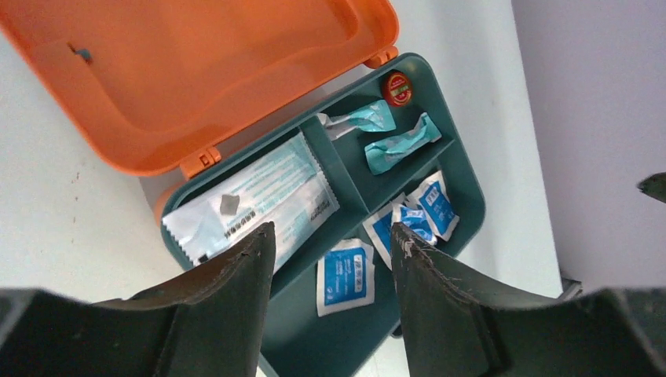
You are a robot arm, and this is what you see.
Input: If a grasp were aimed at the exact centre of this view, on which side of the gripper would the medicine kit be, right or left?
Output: left
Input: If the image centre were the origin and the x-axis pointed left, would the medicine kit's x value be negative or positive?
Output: positive
